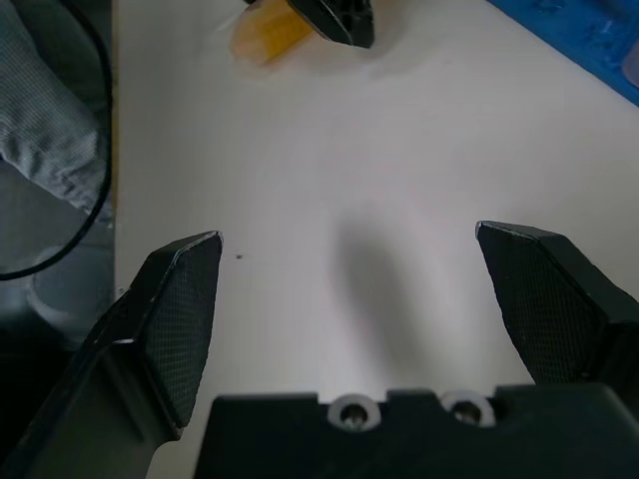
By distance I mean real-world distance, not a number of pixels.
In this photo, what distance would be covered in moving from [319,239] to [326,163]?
40 millimetres

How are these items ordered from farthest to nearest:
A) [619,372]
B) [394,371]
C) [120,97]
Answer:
1. [120,97]
2. [394,371]
3. [619,372]

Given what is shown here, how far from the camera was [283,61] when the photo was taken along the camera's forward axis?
217 millimetres

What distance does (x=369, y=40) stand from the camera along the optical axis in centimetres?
19.5

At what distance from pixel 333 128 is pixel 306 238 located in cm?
5.9

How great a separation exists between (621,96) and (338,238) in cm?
14.4

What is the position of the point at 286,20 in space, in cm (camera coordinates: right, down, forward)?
(-1.6, -11.8, 21.2)

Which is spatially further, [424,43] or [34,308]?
[34,308]

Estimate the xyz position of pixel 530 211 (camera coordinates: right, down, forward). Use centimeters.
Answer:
(8.5, -1.1, 15.6)

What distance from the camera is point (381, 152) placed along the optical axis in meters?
0.181

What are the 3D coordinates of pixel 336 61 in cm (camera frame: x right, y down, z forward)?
(1.2, -9.5, 21.0)

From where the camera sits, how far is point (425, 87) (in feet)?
0.634

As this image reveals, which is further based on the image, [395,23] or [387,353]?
[395,23]

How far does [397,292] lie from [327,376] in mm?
41

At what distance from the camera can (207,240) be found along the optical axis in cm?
9.2

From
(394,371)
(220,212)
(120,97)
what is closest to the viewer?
(394,371)

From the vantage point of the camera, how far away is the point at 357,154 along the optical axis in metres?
0.183

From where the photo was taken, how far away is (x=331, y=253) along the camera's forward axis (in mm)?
164

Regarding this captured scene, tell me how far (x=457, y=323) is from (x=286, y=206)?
0.087m

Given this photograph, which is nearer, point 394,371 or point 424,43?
point 394,371

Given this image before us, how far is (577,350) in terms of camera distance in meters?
0.066

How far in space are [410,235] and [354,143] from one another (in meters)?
0.054

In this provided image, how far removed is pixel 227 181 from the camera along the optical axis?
0.622 ft
